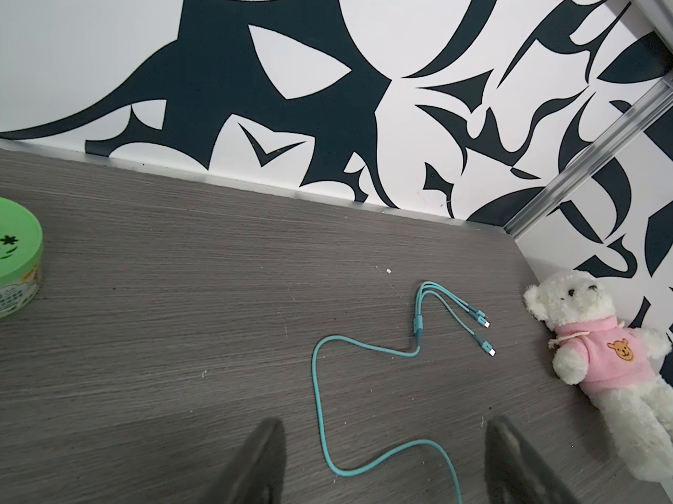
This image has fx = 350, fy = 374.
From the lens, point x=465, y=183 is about 63.4 centimeters away.
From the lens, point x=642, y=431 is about 43.1 centimeters away.
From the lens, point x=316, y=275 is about 43.2 centimeters away.
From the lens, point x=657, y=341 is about 52.7 centimeters away.
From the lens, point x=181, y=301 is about 34.2 centimeters away.
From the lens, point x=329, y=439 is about 32.6 centimeters away.
